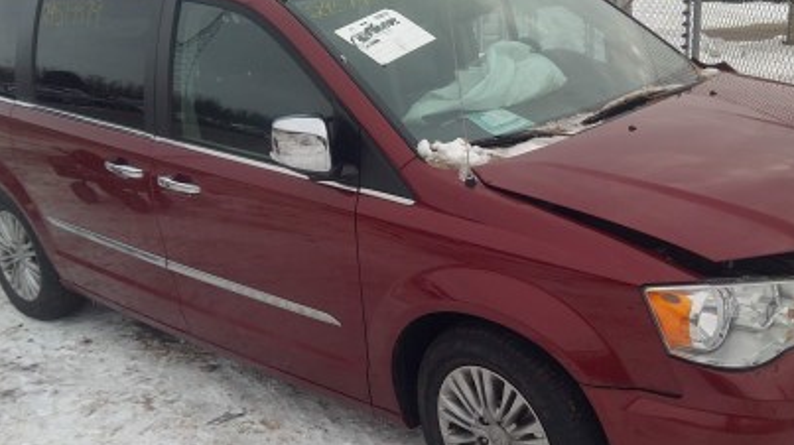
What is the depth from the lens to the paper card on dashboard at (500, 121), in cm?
304.3
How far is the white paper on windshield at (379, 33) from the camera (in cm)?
315.2
